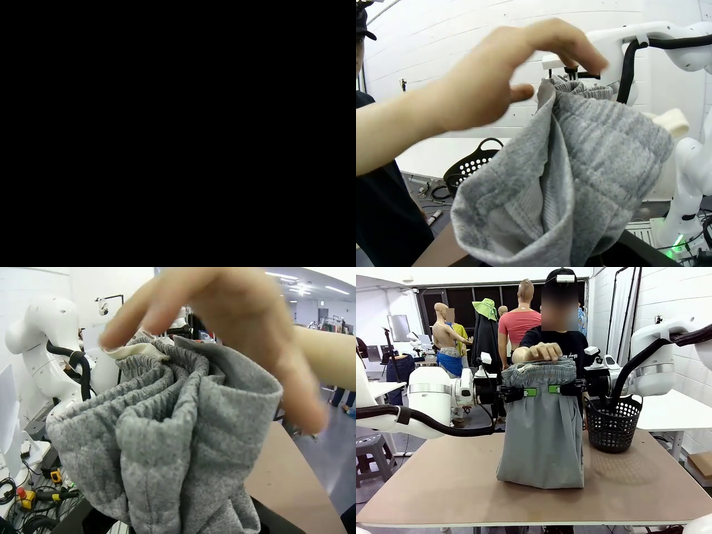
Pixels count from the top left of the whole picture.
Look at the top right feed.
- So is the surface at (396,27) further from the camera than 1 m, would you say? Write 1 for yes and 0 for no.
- 1
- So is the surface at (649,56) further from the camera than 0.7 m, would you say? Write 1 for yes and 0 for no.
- 1
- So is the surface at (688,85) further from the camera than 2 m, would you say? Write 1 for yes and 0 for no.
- 0
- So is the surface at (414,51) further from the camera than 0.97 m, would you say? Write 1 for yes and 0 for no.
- 1
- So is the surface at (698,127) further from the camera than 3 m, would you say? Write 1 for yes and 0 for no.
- 0
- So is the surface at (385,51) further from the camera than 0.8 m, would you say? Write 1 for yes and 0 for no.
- 1
